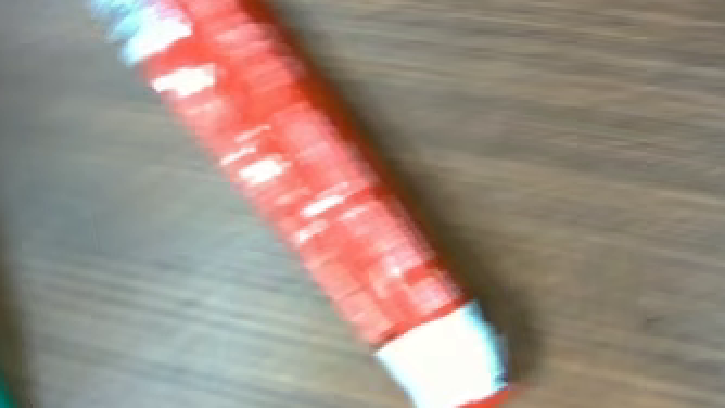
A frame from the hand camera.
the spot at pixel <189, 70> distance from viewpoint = 0.156m.
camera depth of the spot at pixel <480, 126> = 0.150m.
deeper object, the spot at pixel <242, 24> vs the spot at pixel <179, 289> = The spot at pixel <179, 289>.
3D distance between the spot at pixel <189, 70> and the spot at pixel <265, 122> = 0.021m.
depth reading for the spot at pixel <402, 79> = 0.151m.
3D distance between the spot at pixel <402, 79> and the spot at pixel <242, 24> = 0.036m.
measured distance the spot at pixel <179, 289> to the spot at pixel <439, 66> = 0.096m.
